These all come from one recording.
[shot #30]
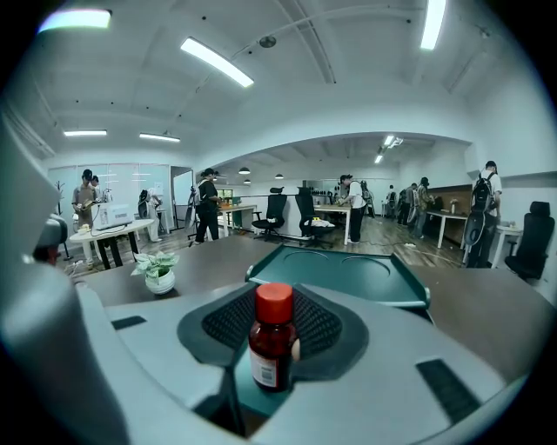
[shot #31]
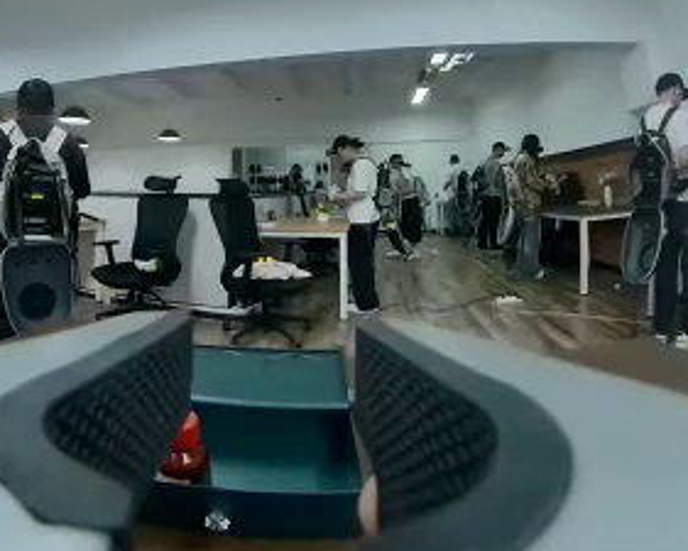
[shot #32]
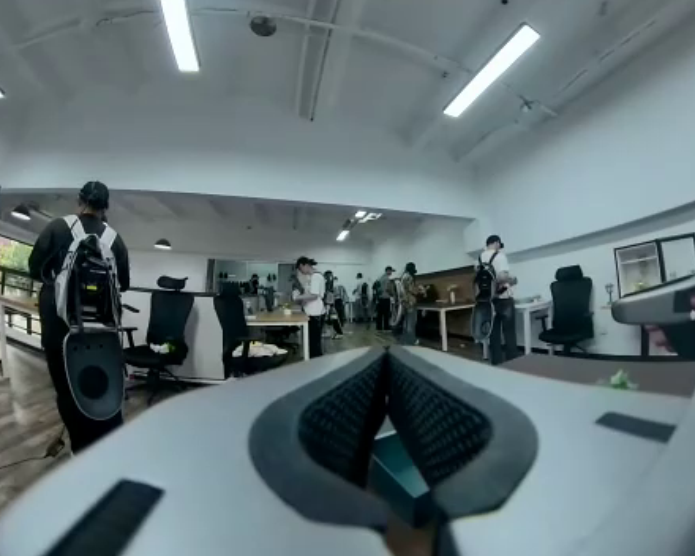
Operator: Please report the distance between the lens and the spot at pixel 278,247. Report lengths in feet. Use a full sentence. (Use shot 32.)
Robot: Measured from the camera, the spot at pixel 278,247 is 17.3 feet away.
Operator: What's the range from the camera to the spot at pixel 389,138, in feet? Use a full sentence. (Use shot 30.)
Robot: The spot at pixel 389,138 sits 8.5 feet from the camera.
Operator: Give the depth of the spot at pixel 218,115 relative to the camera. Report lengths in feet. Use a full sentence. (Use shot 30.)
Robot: Measured from the camera, the spot at pixel 218,115 is 10.5 feet away.
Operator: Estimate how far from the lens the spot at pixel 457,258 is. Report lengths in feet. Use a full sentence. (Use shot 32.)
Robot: Along the camera's viewing axis, the spot at pixel 457,258 is 13.9 feet out.
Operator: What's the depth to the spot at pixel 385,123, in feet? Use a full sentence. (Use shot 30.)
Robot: Along the camera's viewing axis, the spot at pixel 385,123 is 5.2 feet out.
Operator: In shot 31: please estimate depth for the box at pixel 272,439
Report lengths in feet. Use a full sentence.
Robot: From the lens, the box at pixel 272,439 is about 1.4 feet away.
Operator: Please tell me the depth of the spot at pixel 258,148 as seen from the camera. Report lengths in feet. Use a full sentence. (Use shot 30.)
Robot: From the look of it, the spot at pixel 258,148 is 9.9 feet from the camera.
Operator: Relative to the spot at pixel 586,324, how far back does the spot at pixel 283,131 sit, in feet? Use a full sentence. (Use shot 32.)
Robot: Behind the spot at pixel 586,324, at a greater camera distance, sits the spot at pixel 283,131, by 2.9 feet.
